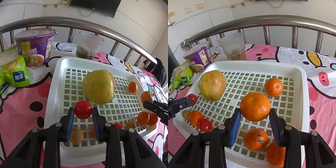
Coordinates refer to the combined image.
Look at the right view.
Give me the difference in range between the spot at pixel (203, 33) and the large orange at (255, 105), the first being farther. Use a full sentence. The spot at pixel (203, 33) is more remote from the camera than the large orange at (255, 105) by 0.376 meters.
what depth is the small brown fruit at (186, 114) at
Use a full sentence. The small brown fruit at (186, 114) lies at roughly 0.172 meters from the camera.
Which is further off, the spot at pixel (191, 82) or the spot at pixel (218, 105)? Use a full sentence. Between the spot at pixel (191, 82) and the spot at pixel (218, 105), the more distant from the lens is the spot at pixel (191, 82).
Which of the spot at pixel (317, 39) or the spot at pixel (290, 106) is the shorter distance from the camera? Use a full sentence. Depth-wise, of the spot at pixel (317, 39) and the spot at pixel (290, 106), the nearer is the spot at pixel (290, 106).
